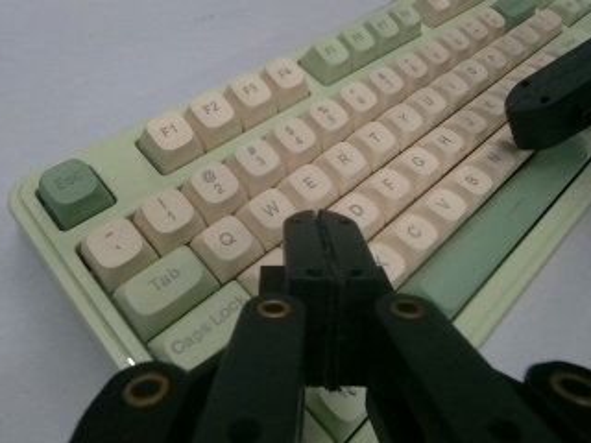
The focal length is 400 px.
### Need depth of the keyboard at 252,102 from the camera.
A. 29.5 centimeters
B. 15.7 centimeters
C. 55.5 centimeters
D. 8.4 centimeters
B. 15.7 centimeters

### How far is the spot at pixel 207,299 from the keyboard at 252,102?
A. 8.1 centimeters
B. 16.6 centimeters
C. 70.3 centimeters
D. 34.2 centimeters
A. 8.1 centimeters

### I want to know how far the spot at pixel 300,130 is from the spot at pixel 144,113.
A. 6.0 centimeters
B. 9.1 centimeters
B. 9.1 centimeters

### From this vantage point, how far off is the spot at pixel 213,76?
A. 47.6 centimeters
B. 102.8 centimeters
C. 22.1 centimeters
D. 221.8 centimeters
C. 22.1 centimeters

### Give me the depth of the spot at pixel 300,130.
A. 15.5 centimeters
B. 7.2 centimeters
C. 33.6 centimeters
A. 15.5 centimeters

